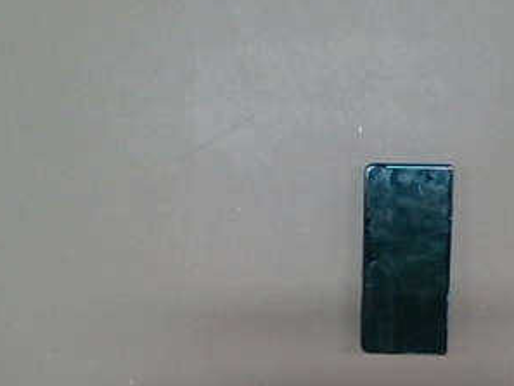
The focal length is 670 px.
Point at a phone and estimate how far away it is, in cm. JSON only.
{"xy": [411, 198], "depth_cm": 54.5}
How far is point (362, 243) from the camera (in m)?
0.56
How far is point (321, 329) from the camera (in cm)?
56.9
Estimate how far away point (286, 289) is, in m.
0.56
